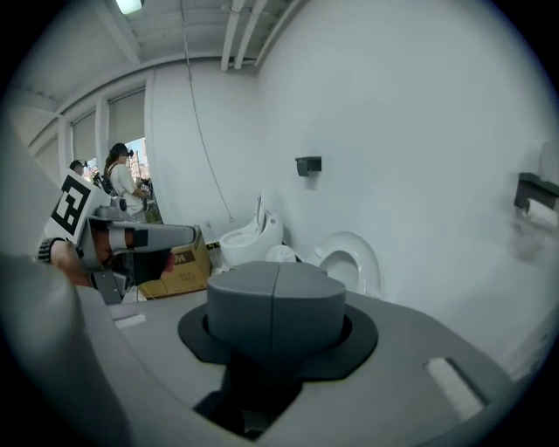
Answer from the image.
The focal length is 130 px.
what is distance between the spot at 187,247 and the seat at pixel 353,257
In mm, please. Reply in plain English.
Straight line: 1129 millimeters.

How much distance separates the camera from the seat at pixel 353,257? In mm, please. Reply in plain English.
Roughly 381 millimeters from the viewpoint.

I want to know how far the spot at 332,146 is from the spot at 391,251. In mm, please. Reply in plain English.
~660 millimeters

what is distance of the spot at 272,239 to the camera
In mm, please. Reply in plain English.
The camera is 1237 millimeters from the spot at 272,239.

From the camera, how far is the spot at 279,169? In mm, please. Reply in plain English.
I'd say 1386 millimeters.

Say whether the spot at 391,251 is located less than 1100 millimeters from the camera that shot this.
Yes.

